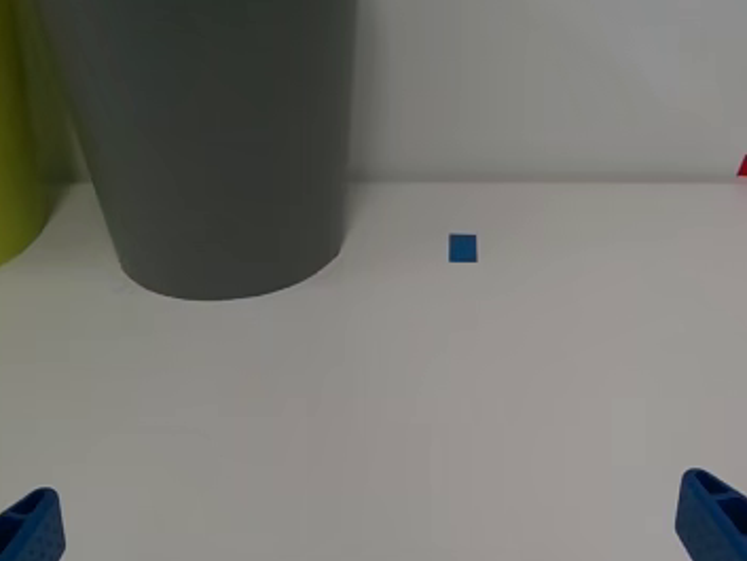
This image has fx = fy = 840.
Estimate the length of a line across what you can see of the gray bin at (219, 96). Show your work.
Real size ~ 17.0 cm
Edges: (56, 83), (352, 83)
Apparent size = 352 - 56 = 296 px
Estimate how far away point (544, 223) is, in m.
0.59
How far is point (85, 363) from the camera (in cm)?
46.4
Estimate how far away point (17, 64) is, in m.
0.54
